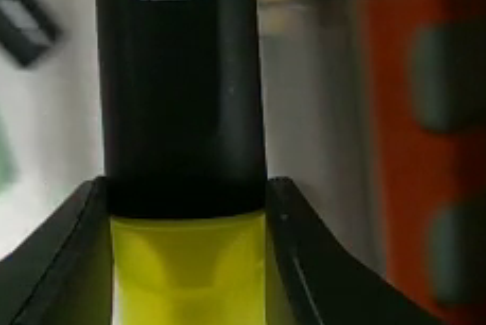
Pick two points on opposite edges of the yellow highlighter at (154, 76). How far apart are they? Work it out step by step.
Physical size ≈ 2.6 cm
Endpoints: (100, 80), (256, 71)
Size in pixels = √((256 − 100)² + (80 − 71)²) = 156 px
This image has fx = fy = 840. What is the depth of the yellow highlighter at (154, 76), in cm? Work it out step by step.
Depth = focal length × physical size / size in pixels = 840 × 2.6 / 156 = 14.0 cm
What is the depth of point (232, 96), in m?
0.138
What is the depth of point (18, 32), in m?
0.330
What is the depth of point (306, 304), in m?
0.089
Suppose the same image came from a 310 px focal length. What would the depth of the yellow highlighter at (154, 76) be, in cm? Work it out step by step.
Depth = focal length × physical size / size in pixels = 310 × 2.6 / 156 = 5.2 cm
